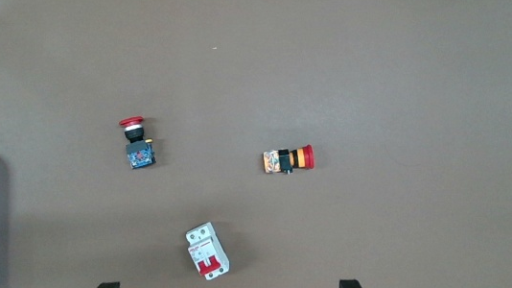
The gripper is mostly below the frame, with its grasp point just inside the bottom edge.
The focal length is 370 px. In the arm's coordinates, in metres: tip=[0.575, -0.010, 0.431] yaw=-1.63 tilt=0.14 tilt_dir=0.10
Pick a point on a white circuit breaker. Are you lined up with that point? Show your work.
White circuit breaker: pixel (208, 255)
Going straight down, the gripper lands at: (251, 196)
Error right in the image ≈ -0.061 m
Error up in the image ≈ -0.079 m
Image right, in the arm's axes = (cos(yaw), sin(yaw)) = (cos(-1.63), sin(-1.63)) = (-0.059, -0.998)
Image up, in the arm's axes = (-sin(yaw), cos(yaw)) = (0.998, -0.059)
Move = error right × image right + error up × image up = -0.061 × (-0.059, -0.998) + (-0.079) × (0.998, -0.059) = (-0.075, 0.066) m
Target = tip + move = (0.575, -0.010) + (-0.075, 0.066) = (0.500, 0.056) m
Distance to move = √((-0.075)² + 0.066²) = 0.100 m
Lined up (within 0.02 m)? 0.100 ≥ 0.02, so no
